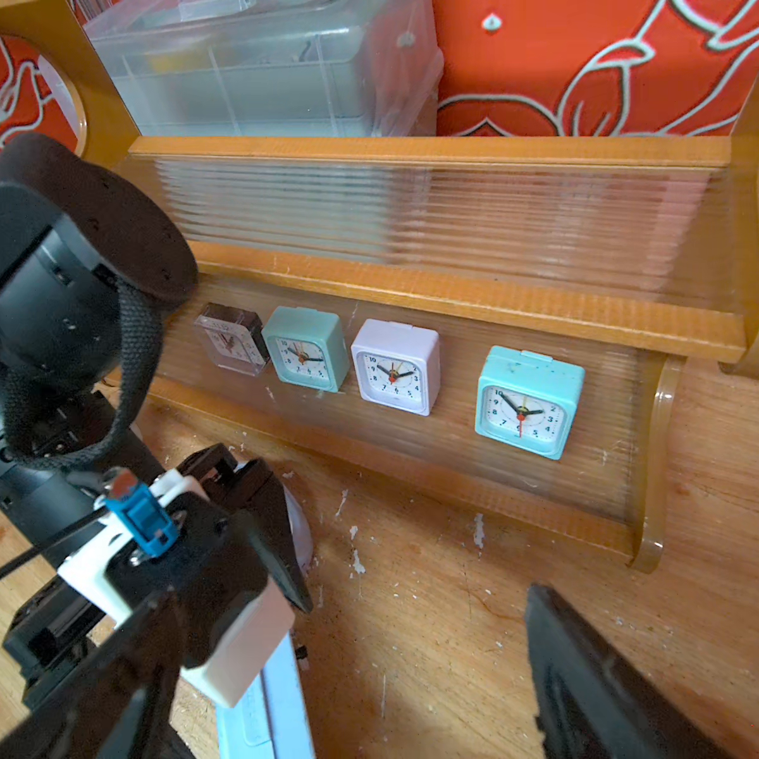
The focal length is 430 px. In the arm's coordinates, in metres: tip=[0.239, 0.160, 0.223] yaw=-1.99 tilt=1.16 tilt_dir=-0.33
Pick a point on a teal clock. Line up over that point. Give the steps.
Teal clock: at (530, 386)
Where the gripper would land: (424, 695)
Offset right in the picture ~ 0.087 m
Offset up in the picture ~ 0.144 m
Picture right, in the arm's axes = (cos(yaw), sin(yaw)) = (cos(-1.99), sin(-1.99)) = (-0.407, -0.913)
Picture up, in the arm's axes = (-sin(yaw), cos(yaw)) = (0.913, -0.407)
Move = offset right * picture right + offset up * picture up = 0.087 * (-0.407, -0.913) + 0.144 * (0.913, -0.407) = (0.096, -0.138) m
Target = tip + move = (0.239, 0.160) + (0.096, -0.138) = (0.335, 0.022) m
Distance to move = sqrt(0.096**2 + (-0.138)**2) = 0.168 m
Lined up before the move (within 0.02 m)? 0.168 >= 0.02, so no
